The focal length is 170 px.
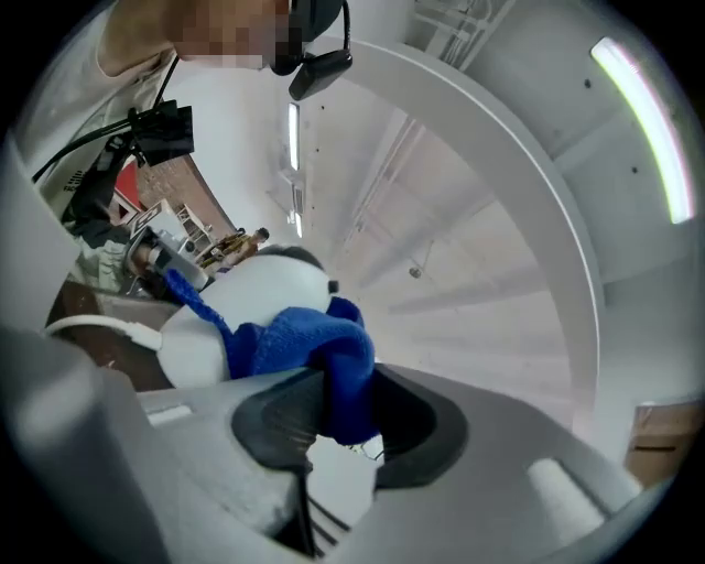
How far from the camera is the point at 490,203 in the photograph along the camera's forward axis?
1.60m

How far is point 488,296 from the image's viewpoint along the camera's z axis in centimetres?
249.5

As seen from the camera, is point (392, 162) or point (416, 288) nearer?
point (392, 162)

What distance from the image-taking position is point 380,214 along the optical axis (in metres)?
3.12

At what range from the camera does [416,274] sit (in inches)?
96.91

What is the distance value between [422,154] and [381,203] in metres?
1.20

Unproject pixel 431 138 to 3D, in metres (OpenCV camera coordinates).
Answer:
(0.961, -1.762, 1.557)

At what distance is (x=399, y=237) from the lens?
321.0 centimetres

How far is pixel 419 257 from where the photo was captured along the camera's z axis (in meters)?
3.19

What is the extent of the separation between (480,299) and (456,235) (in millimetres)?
1354

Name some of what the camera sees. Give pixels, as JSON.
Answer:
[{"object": "thin white cable", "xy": [97, 320]}, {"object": "cloth", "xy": [321, 354]}]

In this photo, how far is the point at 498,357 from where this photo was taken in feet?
9.82

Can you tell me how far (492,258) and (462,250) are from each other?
49.4 cm

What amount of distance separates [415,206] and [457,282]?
1.62 metres

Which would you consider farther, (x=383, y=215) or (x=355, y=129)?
(x=383, y=215)

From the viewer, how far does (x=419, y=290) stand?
12.740 ft

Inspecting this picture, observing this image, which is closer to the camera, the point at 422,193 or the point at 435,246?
the point at 422,193

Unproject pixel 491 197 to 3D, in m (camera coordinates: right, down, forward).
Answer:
(1.695, -1.026, 1.556)
